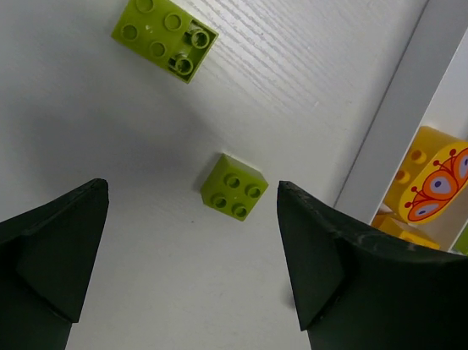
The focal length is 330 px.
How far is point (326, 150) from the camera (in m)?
0.23
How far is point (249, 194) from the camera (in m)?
0.21
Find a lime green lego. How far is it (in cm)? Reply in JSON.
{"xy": [153, 26], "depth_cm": 16.9}
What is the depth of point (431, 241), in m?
0.22
